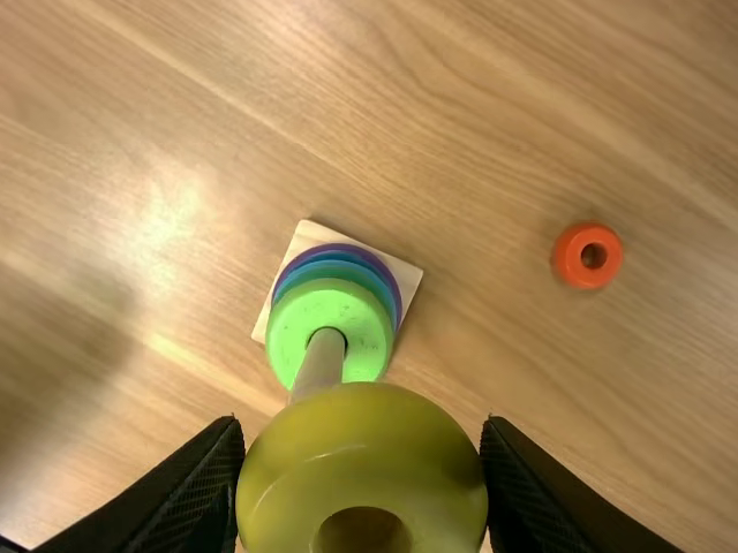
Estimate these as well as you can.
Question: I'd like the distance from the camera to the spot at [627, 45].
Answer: 0.286 m.

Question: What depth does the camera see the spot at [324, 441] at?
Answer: 0.079 m.

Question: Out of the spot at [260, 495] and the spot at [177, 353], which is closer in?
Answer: The spot at [260, 495].

